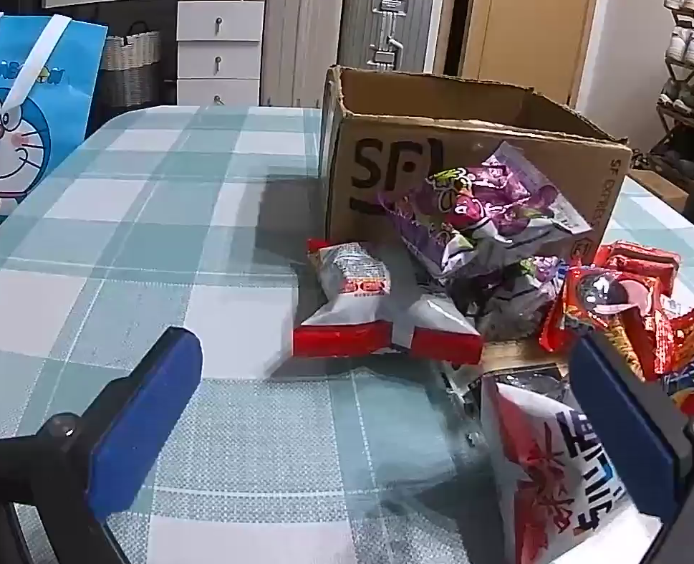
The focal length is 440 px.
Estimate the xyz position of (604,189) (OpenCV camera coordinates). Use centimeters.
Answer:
(22.8, -7.5, 33.6)

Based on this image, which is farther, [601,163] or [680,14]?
[680,14]

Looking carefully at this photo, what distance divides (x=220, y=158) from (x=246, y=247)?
21.9 centimetres

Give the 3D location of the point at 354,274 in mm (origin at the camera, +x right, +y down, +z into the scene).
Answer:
(5, -4, 271)

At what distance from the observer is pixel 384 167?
318 mm

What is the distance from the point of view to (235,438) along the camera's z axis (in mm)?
239

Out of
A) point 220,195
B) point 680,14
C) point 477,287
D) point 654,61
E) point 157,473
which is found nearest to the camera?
point 157,473

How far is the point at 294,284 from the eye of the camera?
14.03 inches

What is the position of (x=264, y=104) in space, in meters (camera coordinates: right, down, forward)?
(-0.438, -0.896, 2.100)

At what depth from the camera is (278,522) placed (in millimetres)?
200

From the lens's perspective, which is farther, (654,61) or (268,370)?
(654,61)

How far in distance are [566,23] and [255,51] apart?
212.3 cm

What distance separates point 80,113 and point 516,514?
72.1cm

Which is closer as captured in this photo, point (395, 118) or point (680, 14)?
point (395, 118)

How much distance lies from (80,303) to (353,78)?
36.5cm

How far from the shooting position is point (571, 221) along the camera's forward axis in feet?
0.760

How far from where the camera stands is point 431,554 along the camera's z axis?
0.188m

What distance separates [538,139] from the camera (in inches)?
12.03

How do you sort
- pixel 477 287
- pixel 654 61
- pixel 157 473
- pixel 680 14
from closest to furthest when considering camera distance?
pixel 157 473 < pixel 477 287 < pixel 680 14 < pixel 654 61

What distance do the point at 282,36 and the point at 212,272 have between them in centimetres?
195.2

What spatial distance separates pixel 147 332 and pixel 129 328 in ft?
0.052

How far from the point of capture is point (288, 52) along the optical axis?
6.409 feet

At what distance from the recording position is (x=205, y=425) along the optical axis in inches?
9.57
